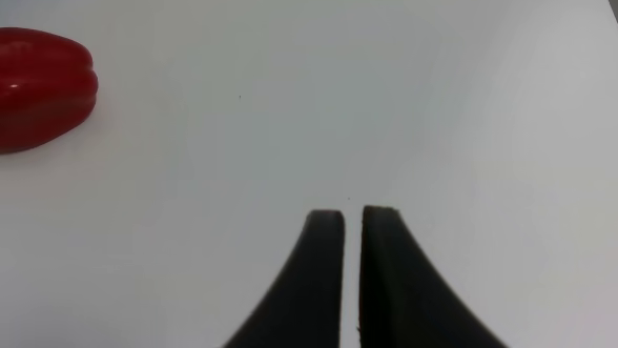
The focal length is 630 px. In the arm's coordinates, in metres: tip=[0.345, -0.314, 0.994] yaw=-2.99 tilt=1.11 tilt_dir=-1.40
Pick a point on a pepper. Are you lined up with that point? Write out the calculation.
Pepper: pixel (42, 90)
Spot straight below the gripper: below the image
Error right in the image ≈ -0.188 m
Error up in the image ≈ 0.205 m
Image right, in the arm's axes = (cos(yaw), sin(yaw)) = (cos(-2.99), sin(-2.99)) = (-0.989, -0.151)
Image up, in the arm's axes = (-sin(yaw), cos(yaw)) = (0.151, -0.989)
Move = error right · image right + error up · image up = -0.188 · (-0.989, -0.151) + 0.205 · (0.151, -0.989) = (0.217, -0.174) m
Goal = tip + move = (0.345, -0.314) + (0.217, -0.174) = (0.562, -0.488) m
Distance to move = √(0.217² + (-0.174)²) = 0.278 m
Lined up (within 0.02 m)? 0.278 ≥ 0.02, so no
